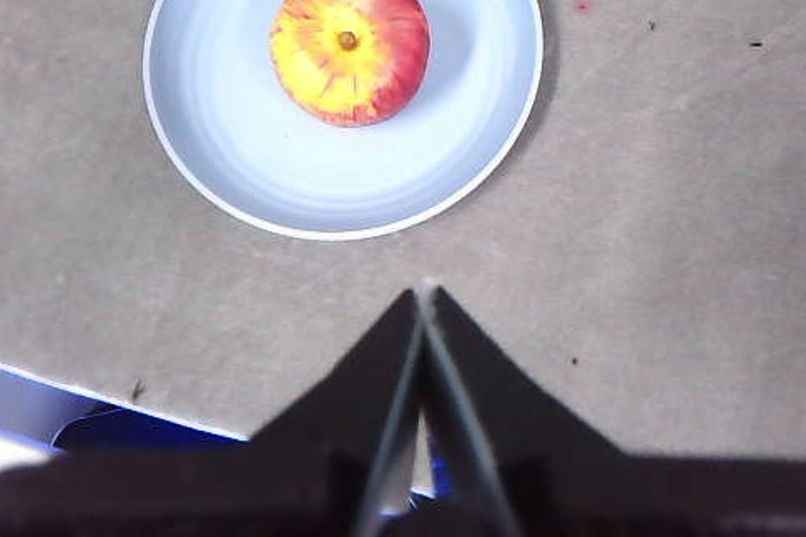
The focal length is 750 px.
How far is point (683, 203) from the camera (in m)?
0.366
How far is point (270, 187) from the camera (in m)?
0.380
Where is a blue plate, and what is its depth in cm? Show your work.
Pixel: (293, 173)
Opposite edges: (145, 56), (540, 56)
Size in the image = 540 - 145 = 395 px
Physical size ~ 19.7 cm
Distance from the camera = focal length * physical size / size in the image = 750 * 19.7 / 395 = 37.4 cm
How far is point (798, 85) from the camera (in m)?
0.380
